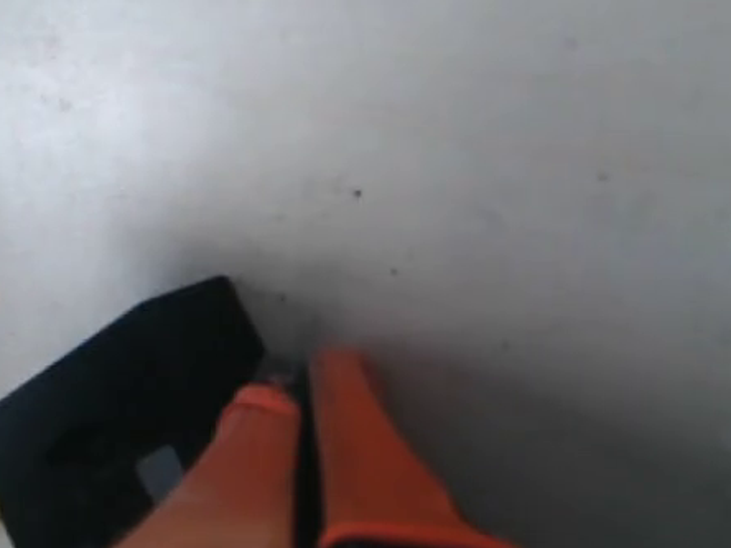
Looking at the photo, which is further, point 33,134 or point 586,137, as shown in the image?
point 33,134

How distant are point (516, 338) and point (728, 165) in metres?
0.037

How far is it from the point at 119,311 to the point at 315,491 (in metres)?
0.070

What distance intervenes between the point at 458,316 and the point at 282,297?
0.103 feet

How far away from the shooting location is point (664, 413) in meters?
0.115

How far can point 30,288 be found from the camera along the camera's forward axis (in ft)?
0.544

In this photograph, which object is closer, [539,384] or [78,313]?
[539,384]

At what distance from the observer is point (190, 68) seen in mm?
138

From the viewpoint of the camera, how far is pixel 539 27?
111 mm

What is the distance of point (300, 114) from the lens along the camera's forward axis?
130 mm

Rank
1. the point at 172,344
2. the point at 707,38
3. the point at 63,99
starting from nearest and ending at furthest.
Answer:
the point at 707,38, the point at 172,344, the point at 63,99

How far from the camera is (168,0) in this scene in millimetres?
137

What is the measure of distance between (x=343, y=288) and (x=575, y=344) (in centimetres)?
3.7

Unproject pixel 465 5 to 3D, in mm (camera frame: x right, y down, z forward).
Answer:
(14, -38, 114)

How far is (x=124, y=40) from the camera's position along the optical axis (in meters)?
0.143

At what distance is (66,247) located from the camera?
159mm

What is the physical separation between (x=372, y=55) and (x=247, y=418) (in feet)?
0.193

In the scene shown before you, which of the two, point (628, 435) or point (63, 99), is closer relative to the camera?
point (628, 435)

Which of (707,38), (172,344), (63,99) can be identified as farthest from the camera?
(63,99)

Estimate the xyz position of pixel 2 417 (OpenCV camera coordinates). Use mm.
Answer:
(-58, 23, 130)

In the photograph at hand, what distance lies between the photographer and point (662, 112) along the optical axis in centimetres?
10.6

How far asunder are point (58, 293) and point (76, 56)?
4.8 centimetres

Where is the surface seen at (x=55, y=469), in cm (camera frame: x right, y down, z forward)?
(-4.8, 3.0, 12.6)
